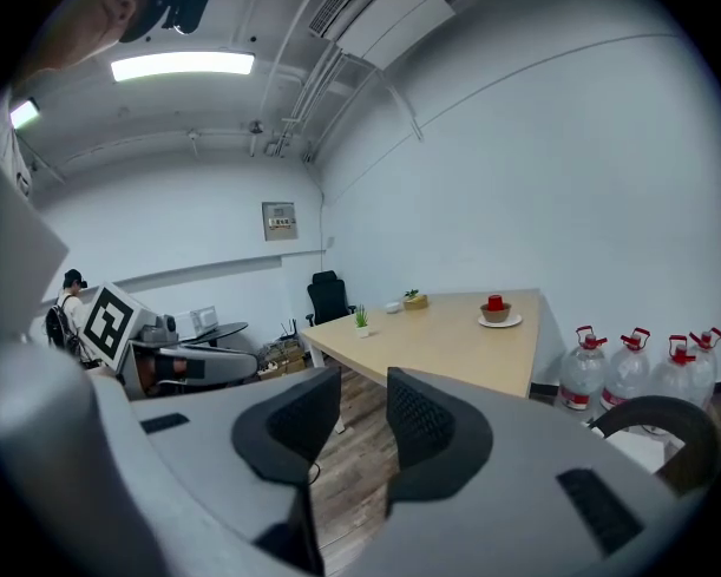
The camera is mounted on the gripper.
Q1. Tell me the distance from the viewpoint to the spot at (x=328, y=240).
[A] 5.00 m
[B] 18.01 m
[C] 2.63 m
[D] 9.49 m
A1. C

Q2. Say how far the spot at (x=444, y=356) is from the spot at (x=373, y=189).
[A] 1.18 m
[B] 2.77 m
[C] 1.80 m
A2. C

Q3. Who's closer to the camera, the spot at (x=444, y=356) or the spot at (x=374, y=302)?
[A] the spot at (x=374, y=302)
[B] the spot at (x=444, y=356)
A3. B

Q4. For this image, determine the depth of the spot at (x=241, y=273).
[A] 1.03 m
[B] 2.02 m
A4. B

Q5. Find the distance between the spot at (x=373, y=189) and the camera.
[A] 3.07 m
[B] 1.74 m
[C] 0.99 m
[D] 5.41 m
A5. B

Q6. please estimate depth for the spot at (x=384, y=267)
[A] 0.58 m
[B] 1.03 m
[C] 3.30 m
[D] 1.85 m
A6. D

